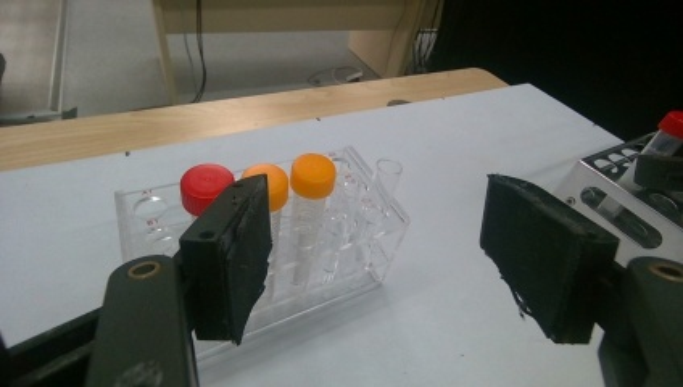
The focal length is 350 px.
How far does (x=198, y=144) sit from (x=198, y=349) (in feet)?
0.676

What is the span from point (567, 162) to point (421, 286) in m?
0.291

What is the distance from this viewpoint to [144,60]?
5.978 ft

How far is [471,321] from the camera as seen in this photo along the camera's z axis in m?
0.254

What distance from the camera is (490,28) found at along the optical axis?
1.259 m

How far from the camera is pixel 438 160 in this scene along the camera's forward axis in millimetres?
392

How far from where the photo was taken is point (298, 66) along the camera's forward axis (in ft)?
6.694

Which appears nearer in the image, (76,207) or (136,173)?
(76,207)

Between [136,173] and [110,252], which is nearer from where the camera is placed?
[110,252]

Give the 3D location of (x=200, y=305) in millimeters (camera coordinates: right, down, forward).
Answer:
(-29, 23, 71)

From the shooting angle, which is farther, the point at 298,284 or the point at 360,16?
the point at 360,16

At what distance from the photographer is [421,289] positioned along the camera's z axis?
0.267 meters

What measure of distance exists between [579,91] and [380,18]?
0.980 metres

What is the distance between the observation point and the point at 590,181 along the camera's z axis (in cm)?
29.4

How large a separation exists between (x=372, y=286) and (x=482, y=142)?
262 mm

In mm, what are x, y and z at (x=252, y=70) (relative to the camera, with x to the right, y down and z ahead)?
(-491, -680, 1923)

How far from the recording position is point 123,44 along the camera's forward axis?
75.24 inches
